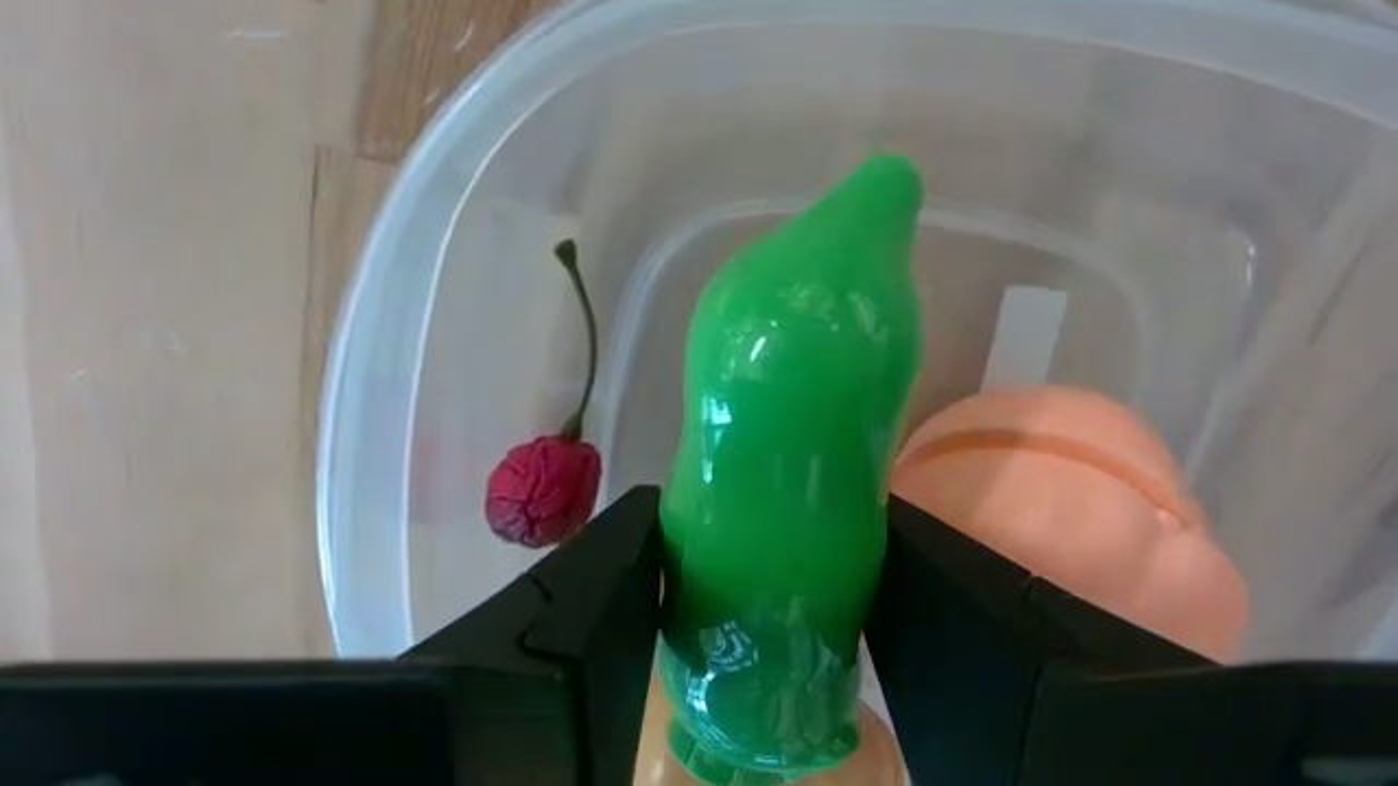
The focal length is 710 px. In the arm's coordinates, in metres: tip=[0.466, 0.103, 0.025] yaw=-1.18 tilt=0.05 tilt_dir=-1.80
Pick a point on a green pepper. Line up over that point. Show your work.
Green pepper: at (798, 415)
Going straight down, the gripper lands at: (770, 524)
Offset right in the picture ≈ 0.000 m
Offset up in the picture ≈ 0.028 m
Picture right, in the arm's axes = (cos(yaw), sin(yaw)) = (cos(-1.18), sin(-1.18)) = (0.381, -0.925)
Picture up, in the arm's axes = (-sin(yaw), cos(yaw)) = (0.925, 0.381)
Move = offset right × picture right + offset up × picture up = 0.000 × (0.381, -0.925) + 0.028 × (0.925, 0.381) = (0.026, 0.011) m
New position = tip + move = (0.466, 0.103) + (0.026, 0.011) = (0.492, 0.114) m
Length of the move = √(0.026² + 0.011²) = 0.028 m
Lined up before the move (within 0.02 m)? 0.028 ≥ 0.02, so no
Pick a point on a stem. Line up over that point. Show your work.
Stem: at (588, 352)
Going straight down, the gripper lands at: (770, 524)
Offset right in the picture ≈ -0.030 m
Offset up in the picture ≈ 0.019 m
Picture right, in the arm's axes = (cos(yaw), sin(yaw)) = (cos(-1.18), sin(-1.18)) = (0.381, -0.925)
Picture up, in the arm's axes = (-sin(yaw), cos(yaw)) = (0.925, 0.381)
Move = offset right × picture right + offset up × picture up = -0.030 × (0.381, -0.925) + 0.019 × (0.925, 0.381) = (0.006, 0.035) m
New position = tip + move = (0.466, 0.103) + (0.006, 0.035) = (0.472, 0.138) m
Length of the move = √(0.006² + 0.035²) = 0.036 m
Lined up before the move (within 0.02 m)? 0.036 ≥ 0.02, so no
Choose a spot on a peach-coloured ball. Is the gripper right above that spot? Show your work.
Peach-coloured ball: at (1069, 514)
Going straight down, the gripper lands at: (770, 524)
Offset right in the picture ≈ 0.041 m
Offset up in the picture ≈ 0.006 m
Picture right, in the arm's axes = (cos(yaw), sin(yaw)) = (cos(-1.18), sin(-1.18)) = (0.381, -0.925)
Picture up, in the arm's axes = (-sin(yaw), cos(yaw)) = (0.925, 0.381)
Move = offset right × picture right + offset up × picture up = 0.041 × (0.381, -0.925) + 0.006 × (0.925, 0.381) = (0.021, -0.036) m
New position = tip + move = (0.466, 0.103) + (0.021, -0.036) = (0.487, 0.067) m
Length of the move = √(0.021² + (-0.036)²) = 0.042 m
Lined up (within 0.02 m)? 0.042 ≥ 0.02, so no
